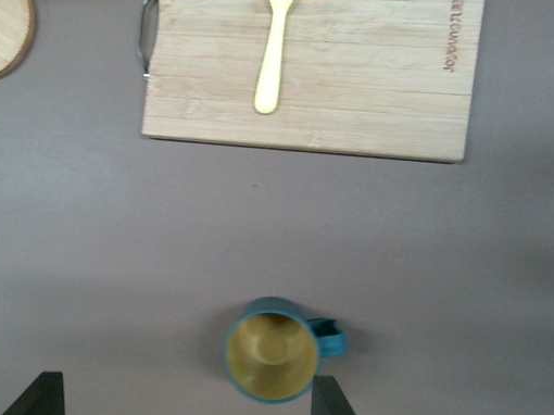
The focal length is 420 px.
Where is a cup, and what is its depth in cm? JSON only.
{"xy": [275, 348], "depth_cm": 44.5}
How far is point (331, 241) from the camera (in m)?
0.445
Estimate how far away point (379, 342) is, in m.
0.438
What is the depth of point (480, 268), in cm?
42.3
